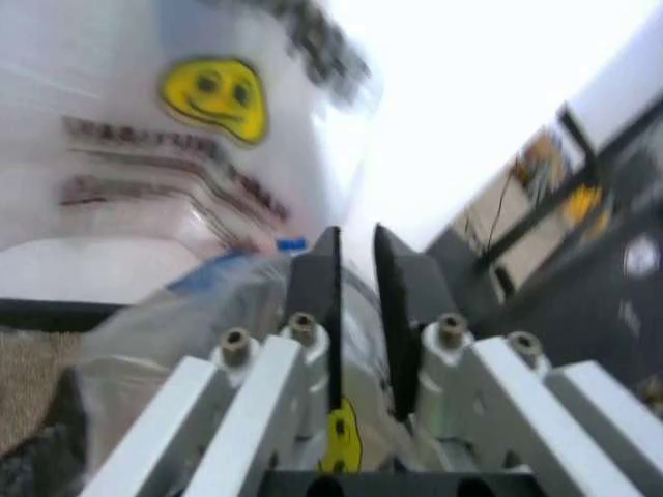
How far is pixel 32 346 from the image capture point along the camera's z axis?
43.4 centimetres

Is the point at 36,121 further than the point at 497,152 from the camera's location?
No

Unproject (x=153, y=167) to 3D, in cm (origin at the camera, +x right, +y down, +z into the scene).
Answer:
(-17.5, -6.2, 33.3)

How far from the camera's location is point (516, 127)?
0.533m

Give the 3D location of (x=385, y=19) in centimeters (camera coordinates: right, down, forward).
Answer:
(5.1, -15.7, 30.3)

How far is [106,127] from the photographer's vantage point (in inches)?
11.00

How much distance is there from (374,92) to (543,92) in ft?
1.074

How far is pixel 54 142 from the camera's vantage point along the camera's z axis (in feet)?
0.878

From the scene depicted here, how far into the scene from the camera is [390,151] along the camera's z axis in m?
0.462

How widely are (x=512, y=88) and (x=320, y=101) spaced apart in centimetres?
31.7

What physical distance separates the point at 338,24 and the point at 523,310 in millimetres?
616

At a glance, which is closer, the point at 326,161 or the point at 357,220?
the point at 326,161

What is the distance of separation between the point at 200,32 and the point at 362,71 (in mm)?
137

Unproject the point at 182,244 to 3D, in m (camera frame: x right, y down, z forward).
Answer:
(-0.183, -0.005, 0.419)

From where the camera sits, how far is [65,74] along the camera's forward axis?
238mm

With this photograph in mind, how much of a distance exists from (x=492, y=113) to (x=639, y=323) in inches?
15.02

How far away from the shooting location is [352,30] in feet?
0.931

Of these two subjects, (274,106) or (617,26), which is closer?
(274,106)

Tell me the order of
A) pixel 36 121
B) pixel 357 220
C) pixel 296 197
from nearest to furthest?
1. pixel 36 121
2. pixel 296 197
3. pixel 357 220

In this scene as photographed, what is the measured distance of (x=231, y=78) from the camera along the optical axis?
30.1 cm

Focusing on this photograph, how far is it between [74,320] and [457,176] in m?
0.596

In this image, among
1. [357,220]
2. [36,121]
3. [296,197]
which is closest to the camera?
[36,121]

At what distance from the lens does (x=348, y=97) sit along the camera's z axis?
308 mm
